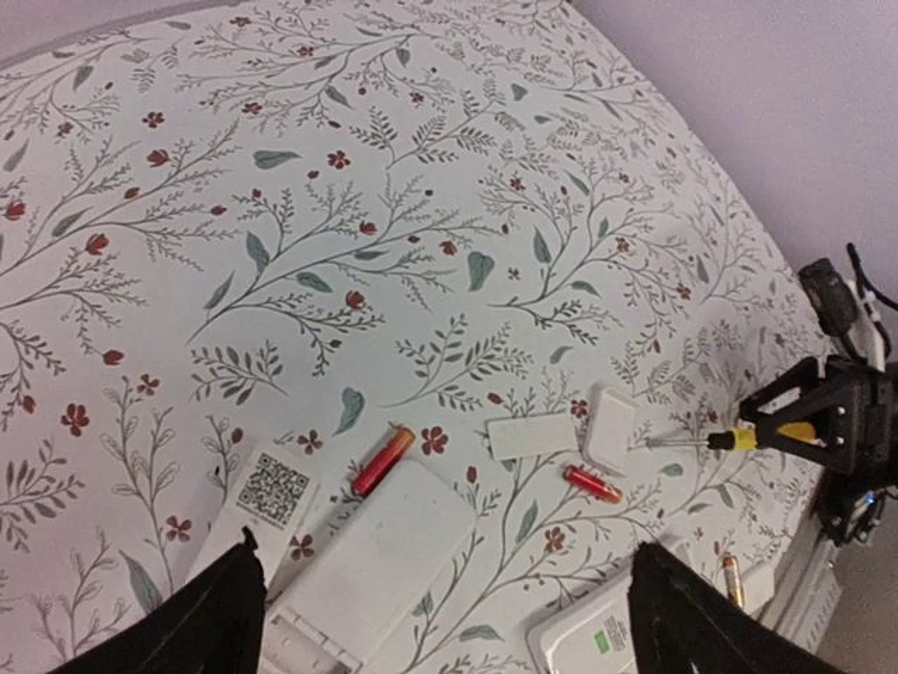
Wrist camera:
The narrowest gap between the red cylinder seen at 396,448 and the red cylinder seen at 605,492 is 9.8 centimeters.
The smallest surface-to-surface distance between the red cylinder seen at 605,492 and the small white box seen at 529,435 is 1.2 centimeters.
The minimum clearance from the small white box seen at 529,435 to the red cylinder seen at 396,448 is 4.9 centimeters.
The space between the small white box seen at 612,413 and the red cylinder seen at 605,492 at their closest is 1.0 centimeters.
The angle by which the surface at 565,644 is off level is 5°.
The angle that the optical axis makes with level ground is 59°.
